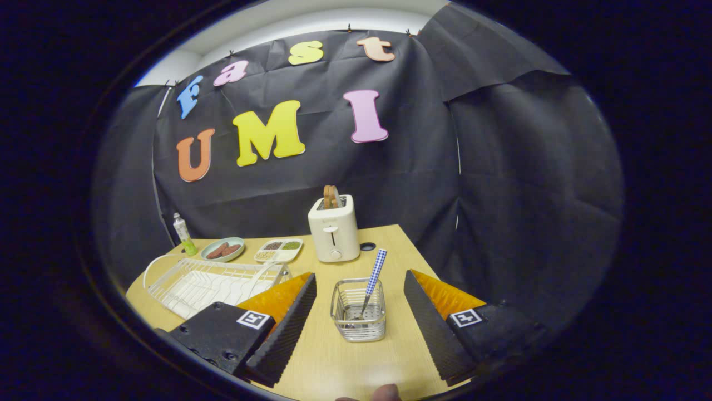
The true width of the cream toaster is 12.3 cm.
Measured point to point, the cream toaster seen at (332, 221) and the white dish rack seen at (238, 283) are 33.0 cm apart.
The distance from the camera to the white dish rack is 34.3 cm.
